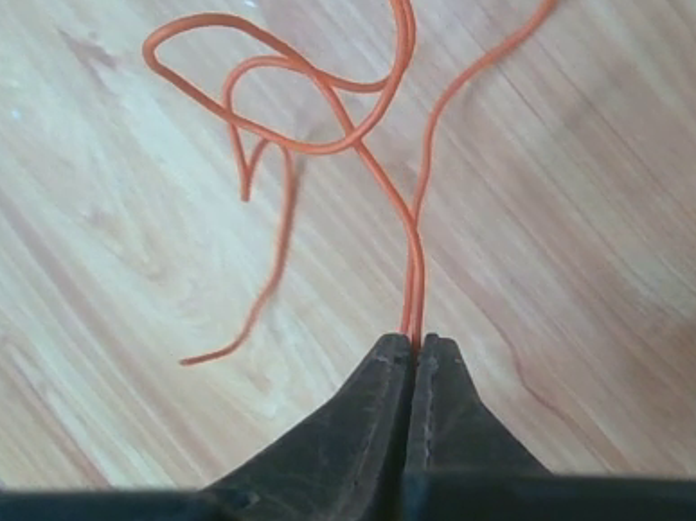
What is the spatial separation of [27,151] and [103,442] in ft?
0.37

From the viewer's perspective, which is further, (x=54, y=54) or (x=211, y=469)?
(x=211, y=469)

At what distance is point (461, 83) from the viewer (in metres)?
0.18

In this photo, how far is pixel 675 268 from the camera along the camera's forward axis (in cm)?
16.6

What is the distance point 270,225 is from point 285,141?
2.6 cm

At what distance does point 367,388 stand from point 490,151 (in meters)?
0.09

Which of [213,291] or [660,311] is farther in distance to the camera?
[213,291]

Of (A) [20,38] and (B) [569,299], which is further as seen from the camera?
(A) [20,38]

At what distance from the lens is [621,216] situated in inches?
6.67

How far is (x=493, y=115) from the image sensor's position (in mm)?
178

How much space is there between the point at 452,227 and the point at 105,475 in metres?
0.19

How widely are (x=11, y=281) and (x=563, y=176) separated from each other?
21.6cm

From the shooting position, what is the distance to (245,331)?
0.24 m

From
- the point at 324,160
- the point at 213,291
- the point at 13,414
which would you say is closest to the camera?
the point at 324,160

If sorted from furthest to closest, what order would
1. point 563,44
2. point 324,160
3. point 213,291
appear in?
1. point 213,291
2. point 324,160
3. point 563,44

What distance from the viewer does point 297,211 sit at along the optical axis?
0.22 metres

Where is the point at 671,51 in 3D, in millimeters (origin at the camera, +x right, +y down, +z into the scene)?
(67, -43, 152)

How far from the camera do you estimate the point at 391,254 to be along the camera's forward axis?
206mm

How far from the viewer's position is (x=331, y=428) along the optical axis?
9.7 cm

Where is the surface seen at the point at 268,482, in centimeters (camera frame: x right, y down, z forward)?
(-0.8, 2.3, 8.0)

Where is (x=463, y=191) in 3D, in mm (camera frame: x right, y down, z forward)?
(29, -17, 189)

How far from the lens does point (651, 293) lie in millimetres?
171

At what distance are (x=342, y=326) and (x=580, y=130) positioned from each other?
0.09 m
